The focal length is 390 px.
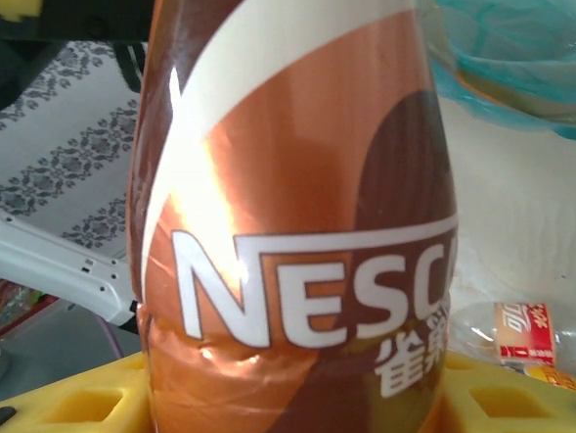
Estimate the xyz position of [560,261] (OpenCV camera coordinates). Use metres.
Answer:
(0.238, 0.039, 0.326)

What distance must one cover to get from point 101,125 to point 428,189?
2.164 feet

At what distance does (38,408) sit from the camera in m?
0.065

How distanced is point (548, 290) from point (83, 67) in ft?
2.086

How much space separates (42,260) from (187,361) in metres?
0.418

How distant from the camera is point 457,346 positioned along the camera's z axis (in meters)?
0.387

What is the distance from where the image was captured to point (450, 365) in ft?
0.256

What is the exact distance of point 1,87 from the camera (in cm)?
20.6

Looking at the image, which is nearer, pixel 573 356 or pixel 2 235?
pixel 573 356

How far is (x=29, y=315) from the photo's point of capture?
2.588 ft

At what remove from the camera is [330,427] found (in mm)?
53

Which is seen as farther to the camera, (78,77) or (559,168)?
(78,77)

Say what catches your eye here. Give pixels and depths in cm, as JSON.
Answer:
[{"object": "blue-green bag", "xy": [531, 71], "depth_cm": 20.1}]

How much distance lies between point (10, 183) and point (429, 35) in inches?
23.82

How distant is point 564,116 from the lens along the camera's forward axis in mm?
209

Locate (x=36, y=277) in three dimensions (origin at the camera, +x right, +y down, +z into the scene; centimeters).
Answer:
(-26.0, 6.3, 40.0)

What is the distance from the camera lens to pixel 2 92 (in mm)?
211

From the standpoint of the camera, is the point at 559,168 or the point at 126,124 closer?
the point at 559,168
